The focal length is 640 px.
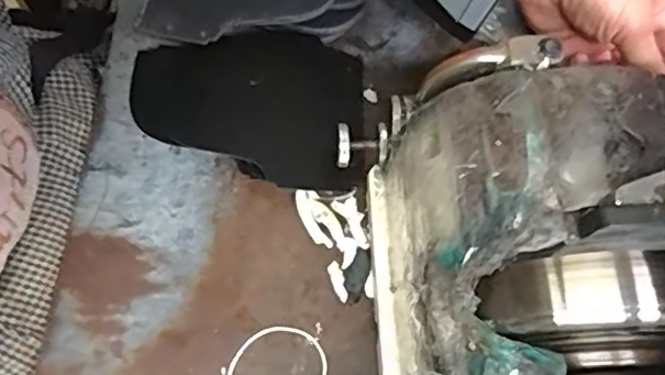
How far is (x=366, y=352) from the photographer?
0.354 meters

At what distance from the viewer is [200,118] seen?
0.379 meters

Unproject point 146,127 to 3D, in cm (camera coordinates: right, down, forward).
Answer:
(-11.4, -3.7, 38.7)

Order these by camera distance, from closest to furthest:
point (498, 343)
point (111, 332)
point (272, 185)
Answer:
1. point (498, 343)
2. point (111, 332)
3. point (272, 185)

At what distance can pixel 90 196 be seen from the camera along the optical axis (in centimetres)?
37.3

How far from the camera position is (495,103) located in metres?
0.264

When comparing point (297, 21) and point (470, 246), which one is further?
point (297, 21)

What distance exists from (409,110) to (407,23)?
12.6 cm

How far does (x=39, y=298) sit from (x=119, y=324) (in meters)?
0.047

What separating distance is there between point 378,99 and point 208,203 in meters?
0.126

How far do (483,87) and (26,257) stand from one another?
25.9cm

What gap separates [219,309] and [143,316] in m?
0.042

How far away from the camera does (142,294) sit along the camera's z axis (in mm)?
356

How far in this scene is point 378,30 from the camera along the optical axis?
42.3cm

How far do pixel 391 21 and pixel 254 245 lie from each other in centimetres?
17.8

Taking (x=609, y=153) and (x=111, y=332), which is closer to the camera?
(x=609, y=153)

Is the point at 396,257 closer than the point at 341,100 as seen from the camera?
Yes

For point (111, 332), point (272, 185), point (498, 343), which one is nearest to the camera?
point (498, 343)

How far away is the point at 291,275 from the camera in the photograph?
1.203 feet

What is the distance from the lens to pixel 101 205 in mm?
371

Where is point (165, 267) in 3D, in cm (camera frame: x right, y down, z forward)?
(-9.6, 4.6, 36.3)

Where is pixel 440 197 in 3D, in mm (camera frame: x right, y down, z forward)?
(46, 4, 273)

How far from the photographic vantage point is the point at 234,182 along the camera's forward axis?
0.383 m
